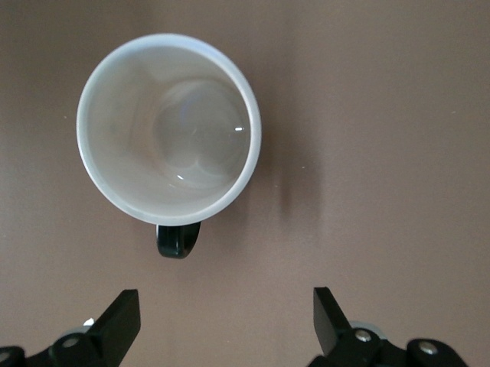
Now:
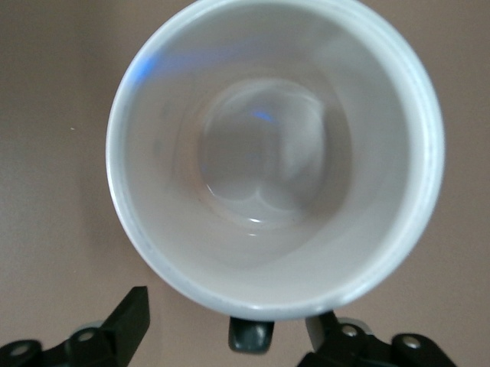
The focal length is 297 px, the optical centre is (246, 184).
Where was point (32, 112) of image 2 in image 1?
[37, 106]
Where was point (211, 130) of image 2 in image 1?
[163, 117]
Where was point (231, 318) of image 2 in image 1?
[160, 234]
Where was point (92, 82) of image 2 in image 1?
[78, 84]
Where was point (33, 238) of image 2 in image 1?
[40, 196]
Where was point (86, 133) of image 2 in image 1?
[75, 120]
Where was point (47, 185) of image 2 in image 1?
[48, 158]
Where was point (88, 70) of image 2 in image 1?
[75, 75]
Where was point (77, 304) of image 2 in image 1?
[72, 244]
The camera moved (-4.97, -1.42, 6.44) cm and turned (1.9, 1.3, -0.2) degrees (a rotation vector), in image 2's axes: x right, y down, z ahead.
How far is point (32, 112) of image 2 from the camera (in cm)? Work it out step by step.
In image 1: (37, 106)
Lens distortion: small
With the camera's turn undone = (37, 106) rotated by (-1.9, -1.3, 0.2) degrees = (29, 115)
Shift in x = 29 - 32 = -3 px, too small to triangulate
Depth by eye ≈ 16.5 cm
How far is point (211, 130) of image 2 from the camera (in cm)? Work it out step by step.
In image 1: (163, 117)
Lens distortion: small
With the camera's turn undone = (163, 117) rotated by (-1.9, -1.3, 0.2) degrees = (157, 127)
Shift in x = 157 - 211 = -54 px
Pixels from centre = 157 - 246 = -89 px
Depth = (focal length × move right - pixels from centre × move ahead) / shift = (297 × (-4.97) - (-89) × 6.44) / (-54) = (-1476.09 - (-573.16)) / (-54) = -902.93 / (-54) = 16.7 cm
